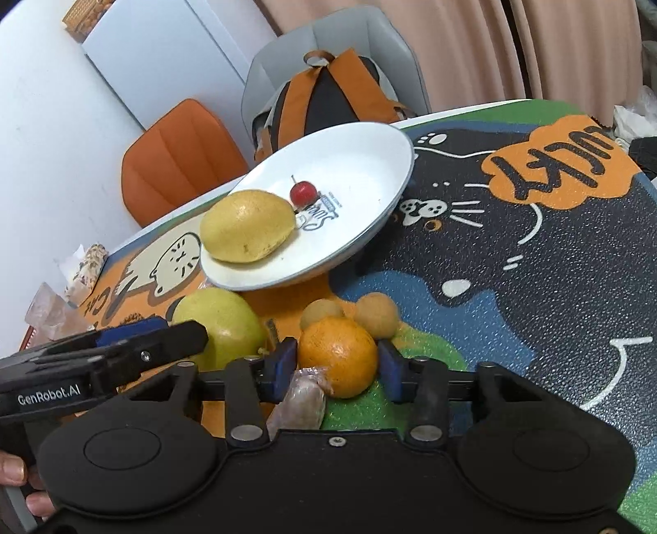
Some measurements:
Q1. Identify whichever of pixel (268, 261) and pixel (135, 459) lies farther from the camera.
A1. Pixel (268, 261)

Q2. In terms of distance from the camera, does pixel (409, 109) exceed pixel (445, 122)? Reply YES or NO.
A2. YES

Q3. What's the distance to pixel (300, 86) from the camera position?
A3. 59.6 cm

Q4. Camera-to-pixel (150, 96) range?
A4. 86.0 cm

